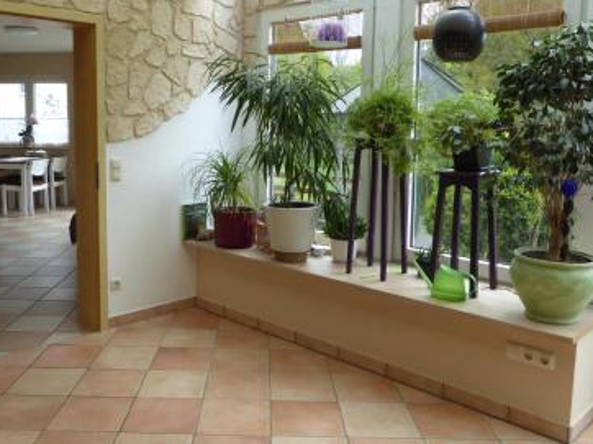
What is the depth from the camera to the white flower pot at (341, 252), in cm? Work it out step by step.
Edges: (329, 241), (362, 241)
True size parallel to the image plane ≈ 19.4 cm
Size in the image = 362 - 329 = 33 px
Focal length ≈ 580 px
Depth = focal length · true size / size in the image = 580 · 19.4 / 33 = 341.0 cm
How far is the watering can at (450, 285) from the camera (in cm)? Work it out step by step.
Edges: (419, 273), (477, 283)
True size parallel to the image plane ≈ 27.7 cm
Size in the image = √((477 - 419)² + (283 - 273)²) = 59 px
Depth = focal length · true size / size in the image = 580 · 27.7 / 59 = 272.3 cm
